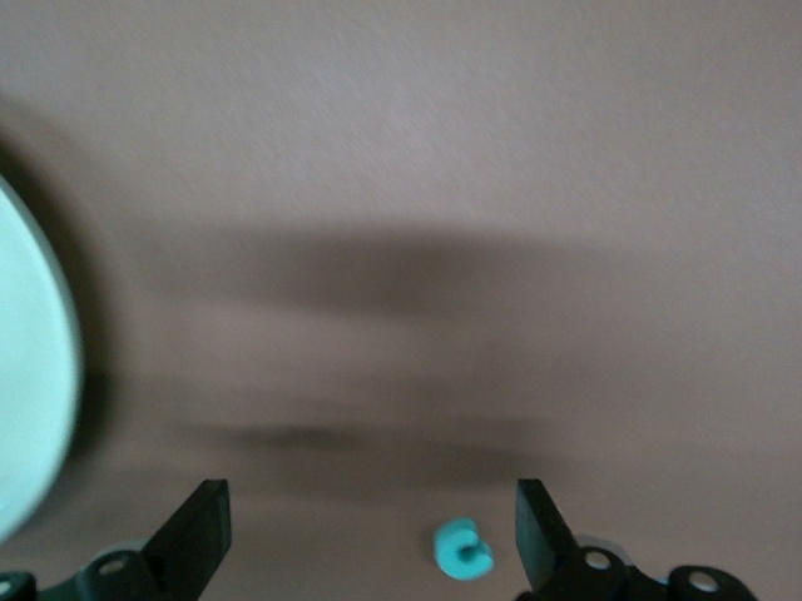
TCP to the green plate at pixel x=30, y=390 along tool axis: 2.1 centimetres
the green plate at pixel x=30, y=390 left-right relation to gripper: Left
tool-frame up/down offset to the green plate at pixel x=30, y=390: 2.9 centimetres up
